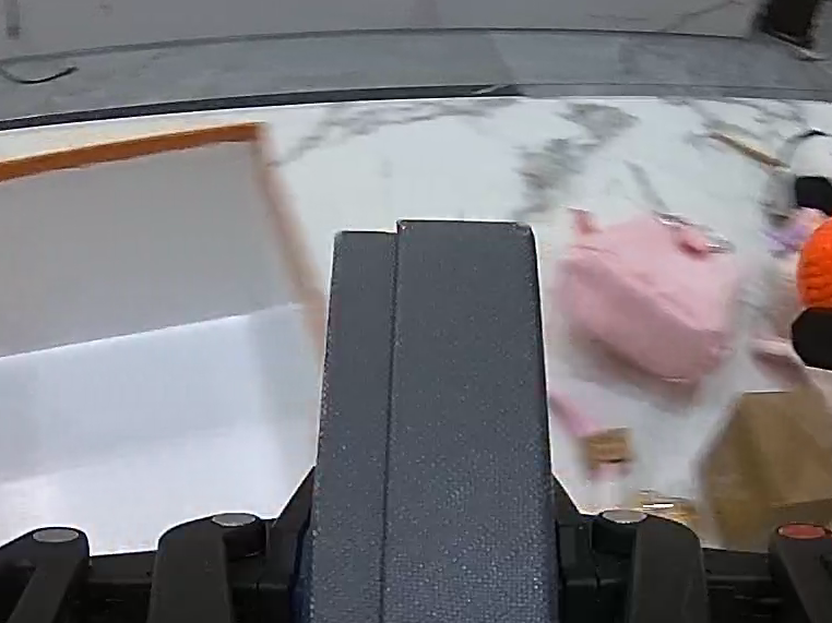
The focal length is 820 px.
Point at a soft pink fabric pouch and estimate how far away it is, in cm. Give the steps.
Position in the image: (644, 287)
Endpoints: (561, 267), (731, 317)
Size in the image = sqrt((731 - 561)**2 + (317 - 267)**2) = 177 px
Physical size ~ 8.6 cm
Depth = focal length * physical size / size in the image = 820 * 8.6 / 177 = 39.8 cm
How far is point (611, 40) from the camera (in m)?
1.53
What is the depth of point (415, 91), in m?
1.32
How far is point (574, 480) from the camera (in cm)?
36.3
